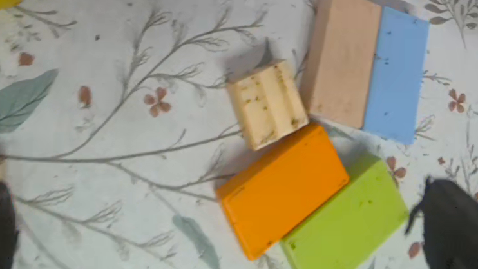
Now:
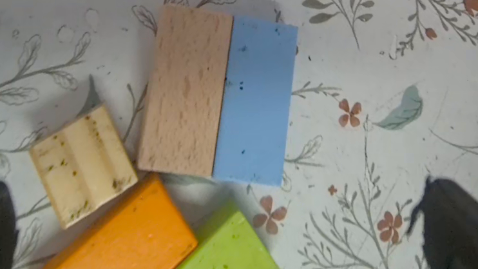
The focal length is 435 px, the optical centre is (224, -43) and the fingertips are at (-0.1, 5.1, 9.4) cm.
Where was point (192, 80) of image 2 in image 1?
[350, 51]
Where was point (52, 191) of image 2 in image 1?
[247, 119]
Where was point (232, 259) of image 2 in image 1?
[375, 196]
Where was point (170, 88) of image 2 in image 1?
[334, 54]
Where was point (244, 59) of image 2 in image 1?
[389, 41]
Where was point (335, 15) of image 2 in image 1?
[449, 20]
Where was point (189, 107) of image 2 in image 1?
[348, 71]
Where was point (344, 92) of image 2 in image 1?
[453, 83]
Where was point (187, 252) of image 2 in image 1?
[342, 185]
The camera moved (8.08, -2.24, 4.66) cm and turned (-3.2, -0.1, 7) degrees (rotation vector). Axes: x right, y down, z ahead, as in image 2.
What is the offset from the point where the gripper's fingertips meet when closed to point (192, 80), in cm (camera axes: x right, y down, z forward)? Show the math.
In image 1: (350, 51)
Lens distortion: small
With the camera's turn undone = (350, 51) rotated by (3.2, 0.1, -7) degrees = (359, 10)
Disparity in x = 359 - 192 = 167 px
Pixels from centre = 359 - 224 = 135 px
Depth = (focal length * move right - pixels from centre * move ahead) / disparity = (435 * 8.08 - 135 * 4.66) / 167 = (3514.8 - 629.1) / 167 = 2885.7 / 167 = 17.3 cm
Right of the camera ~ -1.3 cm
Down from the camera ~ 4.5 cm
From the fingertips = (right, down, depth) - fingertips = (-1.3, 4.5, 17.3) - (-0.1, 5.1, 9.4) = (-1.2, -0.6, 7.9) cm
Between the fingers? no
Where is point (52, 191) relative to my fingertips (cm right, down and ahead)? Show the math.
In image 1: (247, 119)
Lens distortion: small
With the camera's turn undone = (247, 119) rotated by (3.2, 0.1, -7) degrees = (265, 88)
Disparity in x = 265 - 52 = 213 px
Pixels from centre = 265 - 224 = 41 px
Depth = (focal length * move right - pixels from centre * move ahead) / disparity = (435 * 8.08 - 41 * 4.66) / 213 = (3514.8 - 191.06) / 213 = 3323.74 / 213 = 15.6 cm
Right of the camera ~ -6.1 cm
Down from the camera ~ 7.9 cm
From the fingertips = (right, down, depth) - fingertips = (-6.1, 7.9, 15.6) - (-0.1, 5.1, 9.4) = (-6.0, 2.8, 6.2) cm
Between the fingers? no
